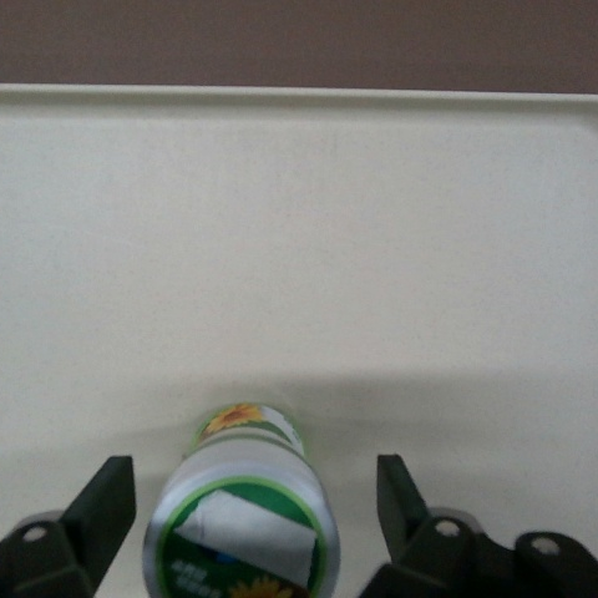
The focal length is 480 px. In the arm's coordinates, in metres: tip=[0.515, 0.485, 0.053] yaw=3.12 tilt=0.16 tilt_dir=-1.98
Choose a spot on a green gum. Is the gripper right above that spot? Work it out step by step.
Green gum: at (242, 511)
Spot straight below the gripper: (257, 464)
Gap right in the image ≈ -0.004 m
Gap up in the image ≈ -0.006 m
Image right, in the arm's axes = (cos(yaw), sin(yaw)) = (cos(3.12), sin(3.12)) = (-1.000, 0.022)
Image up, in the arm's axes = (-sin(yaw), cos(yaw)) = (-0.022, -1.000)
Move = gap right × image right + gap up × image up = -0.004 × (-1.000, 0.022) + (-0.006) × (-0.022, -1.000) = (0.004, 0.006) m
Target = tip + move = (0.515, 0.485) + (0.004, 0.006) = (0.519, 0.491) m
Length of the move = √(0.004² + 0.006²) = 0.007 m
Lined up (within 0.02 m)? 0.007 < 0.02, so yes
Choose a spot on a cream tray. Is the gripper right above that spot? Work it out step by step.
Cream tray: at (257, 249)
Spot straight below the gripper: (257, 464)
Gap right in the image ≈ 0.000 m
Gap up in the image ≈ 0.077 m
Image right, in the arm's axes = (cos(yaw), sin(yaw)) = (cos(3.12), sin(3.12)) = (-1.000, 0.022)
Image up, in the arm's axes = (-sin(yaw), cos(yaw)) = (-0.022, -1.000)
Move = gap right × image right + gap up × image up = 0.000 × (-1.000, 0.022) + 0.077 × (-0.022, -1.000) = (-0.002, -0.077) m
Target = tip + move = (0.515, 0.485) + (-0.002, -0.077) = (0.513, 0.408) m
Length of the move = √((-0.002)² + (-0.077)²) = 0.077 m
Lined up (within 0.02 m)? 0.077 ≥ 0.02, so no
